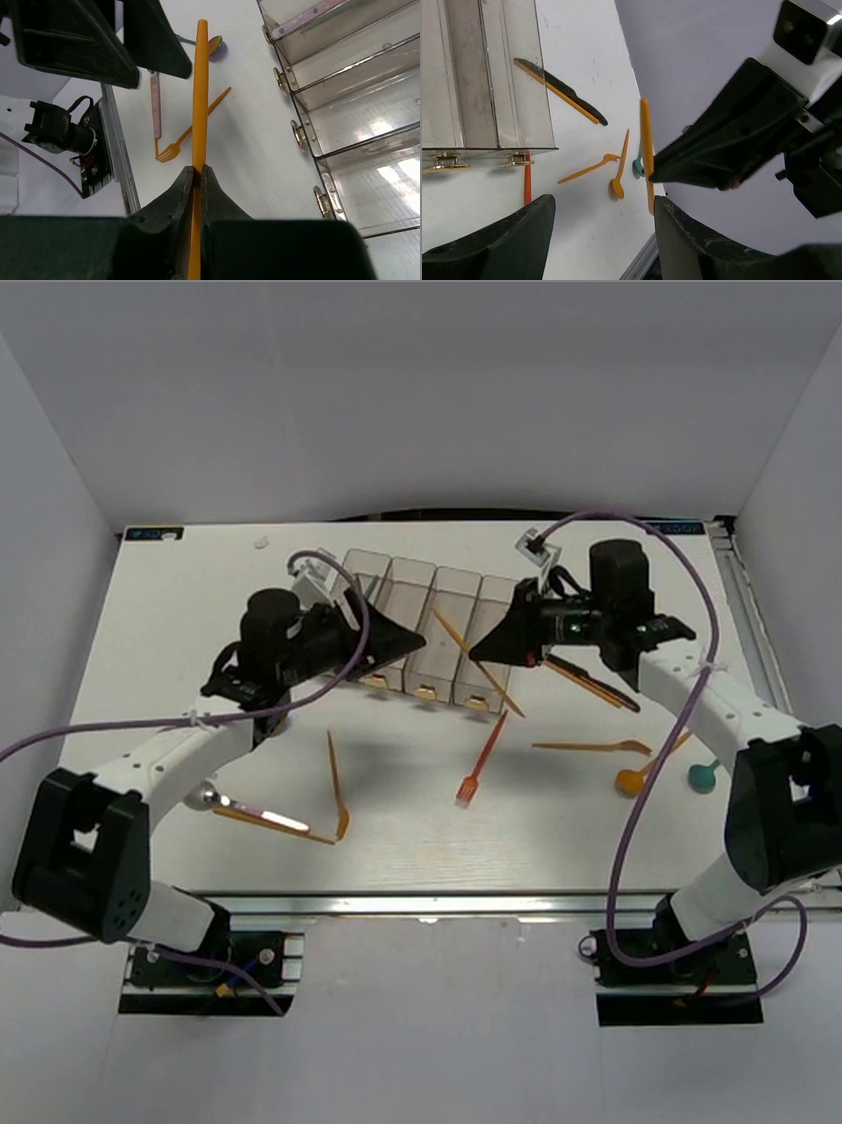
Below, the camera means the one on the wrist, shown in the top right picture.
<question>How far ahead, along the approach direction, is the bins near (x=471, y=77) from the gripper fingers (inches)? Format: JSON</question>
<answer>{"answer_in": 7.0}</answer>
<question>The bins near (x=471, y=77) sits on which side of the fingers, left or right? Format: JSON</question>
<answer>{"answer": "left"}</answer>
